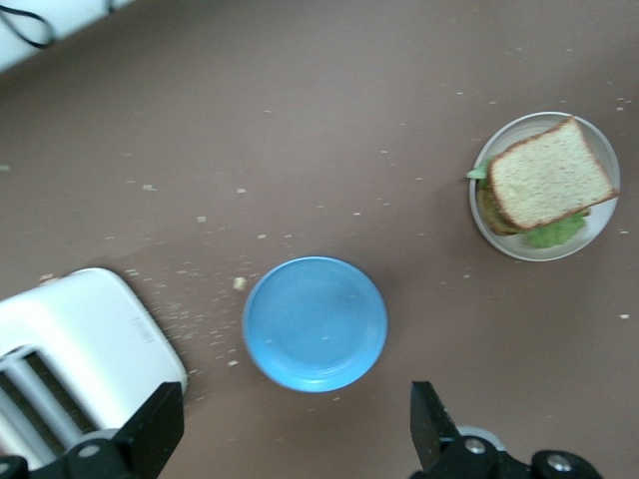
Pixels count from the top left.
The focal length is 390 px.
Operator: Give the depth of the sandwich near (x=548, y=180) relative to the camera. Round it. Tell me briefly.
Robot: Depth: 0.46 m.
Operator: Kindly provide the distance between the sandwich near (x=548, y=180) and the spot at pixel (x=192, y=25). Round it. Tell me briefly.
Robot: It comes to 0.49 m.
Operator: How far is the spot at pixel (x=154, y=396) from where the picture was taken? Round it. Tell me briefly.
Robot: Approximately 0.14 m.
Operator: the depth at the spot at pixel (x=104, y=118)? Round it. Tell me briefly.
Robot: About 0.52 m from the camera.
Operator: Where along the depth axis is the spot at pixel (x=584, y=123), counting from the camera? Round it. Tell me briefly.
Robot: Approximately 0.51 m.
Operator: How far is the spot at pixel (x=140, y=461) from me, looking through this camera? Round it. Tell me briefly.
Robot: 0.12 m from the camera.
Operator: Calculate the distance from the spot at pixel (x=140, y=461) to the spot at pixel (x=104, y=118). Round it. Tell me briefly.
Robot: The distance is about 0.53 m.
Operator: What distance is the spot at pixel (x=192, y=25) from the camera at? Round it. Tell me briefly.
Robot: 0.51 m, roughly.
